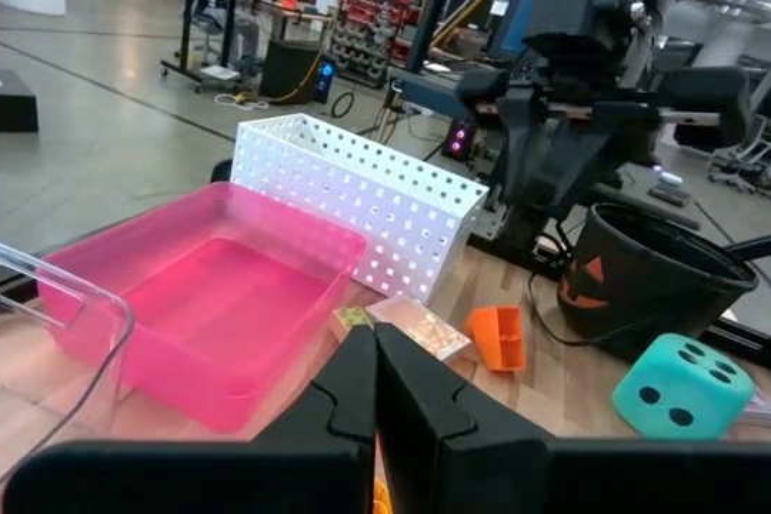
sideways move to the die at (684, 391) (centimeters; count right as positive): 30
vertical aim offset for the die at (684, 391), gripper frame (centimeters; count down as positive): 19
